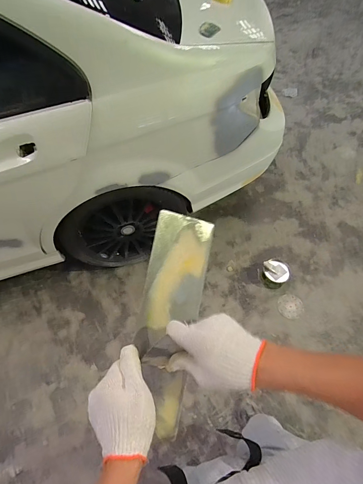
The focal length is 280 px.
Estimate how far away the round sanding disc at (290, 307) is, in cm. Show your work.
Edge pixels: (277, 307), (303, 307)
True span ≈ 14.6 cm
Apparent span = 303 - 277 = 26 px
Distance = focal length · true span / apparent span = 280 · 14.6 / 26 = 157.2 cm
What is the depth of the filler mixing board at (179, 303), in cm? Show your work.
Edge pixels: (194, 218), (156, 436)
True span ≈ 34.4 cm
Apparent span = √((194 - 156)² + (436 - 218)²) = 221 px
Distance = focal length · true span / apparent span = 280 · 34.4 / 221 = 43.6 cm
